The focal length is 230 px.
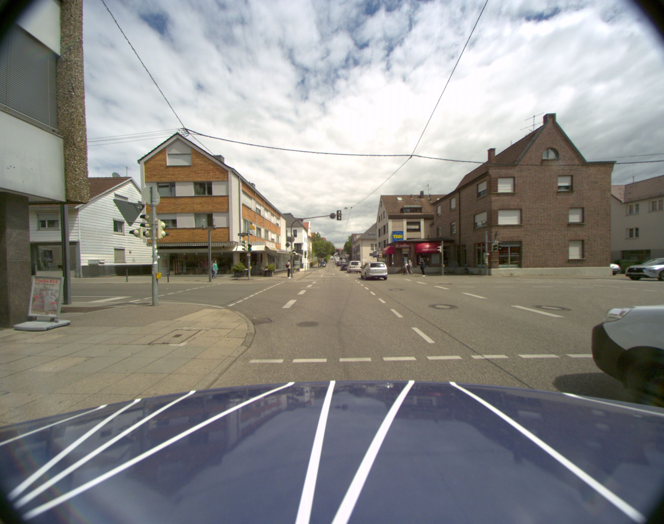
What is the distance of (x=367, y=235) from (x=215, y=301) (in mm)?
58193

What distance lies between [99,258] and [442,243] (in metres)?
35.1

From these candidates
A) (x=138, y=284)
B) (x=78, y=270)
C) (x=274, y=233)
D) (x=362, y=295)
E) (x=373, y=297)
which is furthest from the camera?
(x=274, y=233)

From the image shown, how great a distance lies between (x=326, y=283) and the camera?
17587 millimetres

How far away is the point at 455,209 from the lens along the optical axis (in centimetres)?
2764

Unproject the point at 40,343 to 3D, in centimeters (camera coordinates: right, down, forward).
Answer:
(-582, 157, 463)

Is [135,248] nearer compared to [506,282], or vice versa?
[506,282]

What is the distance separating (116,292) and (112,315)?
298 inches

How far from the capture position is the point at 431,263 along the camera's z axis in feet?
92.9

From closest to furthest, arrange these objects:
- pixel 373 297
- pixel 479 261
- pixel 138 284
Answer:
1. pixel 373 297
2. pixel 138 284
3. pixel 479 261

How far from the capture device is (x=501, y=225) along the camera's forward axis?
21.3m

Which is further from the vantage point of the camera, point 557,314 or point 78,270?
point 78,270

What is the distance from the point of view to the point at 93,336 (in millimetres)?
5026

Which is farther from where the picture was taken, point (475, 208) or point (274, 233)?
point (274, 233)

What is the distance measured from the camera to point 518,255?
80.1 feet

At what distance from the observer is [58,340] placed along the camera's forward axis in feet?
15.7

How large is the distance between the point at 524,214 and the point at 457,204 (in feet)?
23.7

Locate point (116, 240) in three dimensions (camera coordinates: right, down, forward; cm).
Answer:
(-2117, -238, 2275)

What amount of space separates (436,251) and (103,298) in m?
28.1

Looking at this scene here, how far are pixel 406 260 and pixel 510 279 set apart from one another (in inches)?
468

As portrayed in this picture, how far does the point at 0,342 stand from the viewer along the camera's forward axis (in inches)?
180

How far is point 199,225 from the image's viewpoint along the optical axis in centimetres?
2118

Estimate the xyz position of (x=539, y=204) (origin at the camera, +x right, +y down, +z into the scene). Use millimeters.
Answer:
(18628, -5458, 21077)
